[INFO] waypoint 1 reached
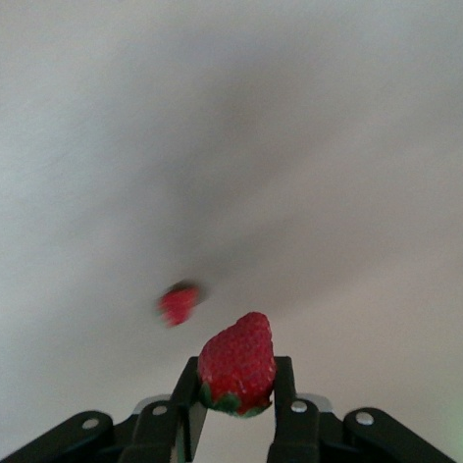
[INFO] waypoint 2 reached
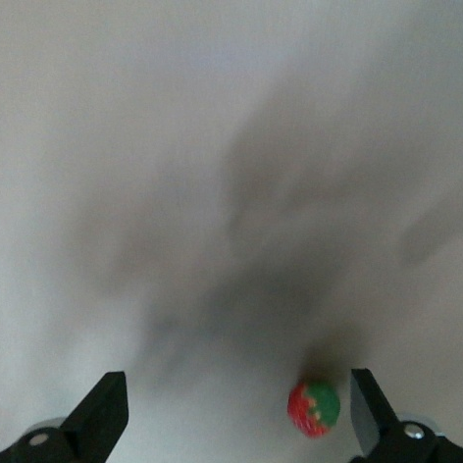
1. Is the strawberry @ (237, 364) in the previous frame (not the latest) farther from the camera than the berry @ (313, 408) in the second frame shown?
no
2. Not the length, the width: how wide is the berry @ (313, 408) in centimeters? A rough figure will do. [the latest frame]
roughly 3 centimeters
